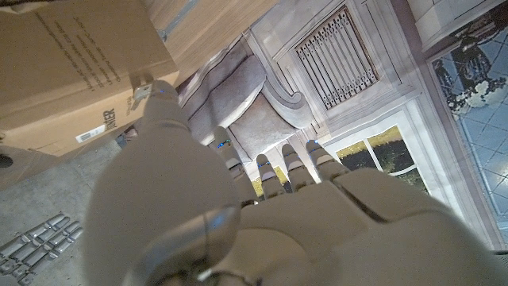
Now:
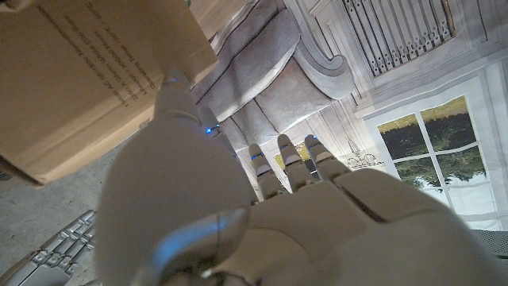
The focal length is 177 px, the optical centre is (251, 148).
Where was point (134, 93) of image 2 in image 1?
[101, 82]
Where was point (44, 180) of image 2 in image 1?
[4, 138]
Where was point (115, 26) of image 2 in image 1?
[94, 34]
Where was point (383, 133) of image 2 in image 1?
[341, 158]
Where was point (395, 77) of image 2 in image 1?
[343, 110]
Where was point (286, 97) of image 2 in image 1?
[256, 126]
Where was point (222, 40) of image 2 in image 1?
[202, 77]
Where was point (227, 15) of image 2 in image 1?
[205, 56]
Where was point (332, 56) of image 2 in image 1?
[293, 93]
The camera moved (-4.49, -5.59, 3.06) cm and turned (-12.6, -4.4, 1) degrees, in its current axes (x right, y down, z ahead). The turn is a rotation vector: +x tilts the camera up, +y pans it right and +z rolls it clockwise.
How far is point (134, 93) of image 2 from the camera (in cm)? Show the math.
Same point in image 1: (101, 82)
Lens distortion: small, but non-square pixels can throw off triangulation
Estimated depth ~ 13.8 cm
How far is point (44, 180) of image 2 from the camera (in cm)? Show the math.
Same point in image 1: (4, 138)
Lens distortion: small
Without the rotation = (4, 138) rotated by (12.6, 4.4, -1) degrees = (33, 105)
Parallax in y = 105 - 180 = -75 px
Pixels from centre = 105 - 148 = -43 px
Depth = (focal length * move down - pixels from centre * move ahead) / parallax = (177 * (-5.59) - (-43) * 3.06) / (-75) = (-989.43 - (-131.58)) / (-75) = -857.85 / (-75) = 11.4 cm
